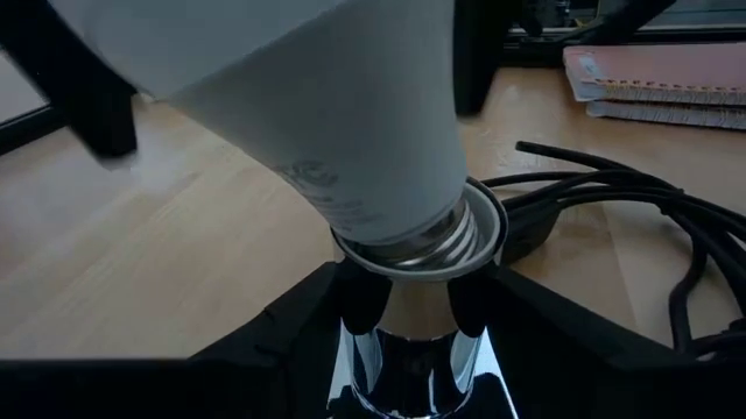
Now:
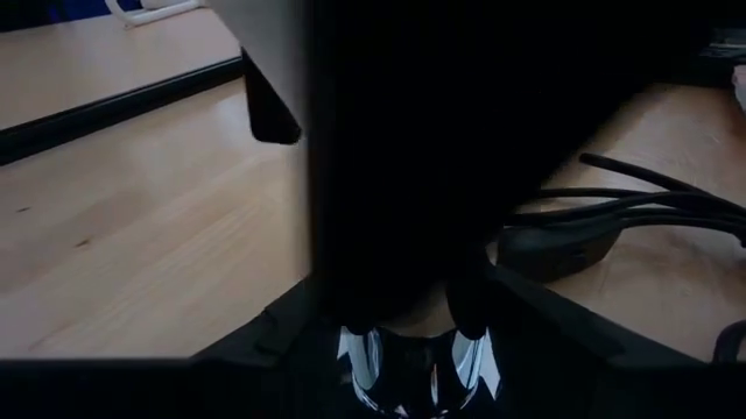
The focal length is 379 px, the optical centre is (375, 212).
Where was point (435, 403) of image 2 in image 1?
moved
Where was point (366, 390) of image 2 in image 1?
moved
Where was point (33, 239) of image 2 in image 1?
out of view
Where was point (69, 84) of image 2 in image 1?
out of view
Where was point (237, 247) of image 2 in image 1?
[106, 296]
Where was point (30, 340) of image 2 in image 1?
out of view
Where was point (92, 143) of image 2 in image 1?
out of view
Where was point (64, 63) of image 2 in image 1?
out of view
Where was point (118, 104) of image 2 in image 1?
out of view
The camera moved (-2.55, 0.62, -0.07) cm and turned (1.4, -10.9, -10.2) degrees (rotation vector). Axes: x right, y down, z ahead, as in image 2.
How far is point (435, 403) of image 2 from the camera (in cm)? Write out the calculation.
In image 1: it moved, so can't triangulate
Depth ≈ 10.3 cm
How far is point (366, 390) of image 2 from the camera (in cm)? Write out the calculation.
In image 1: it moved, so can't triangulate
Depth ≈ 10.9 cm
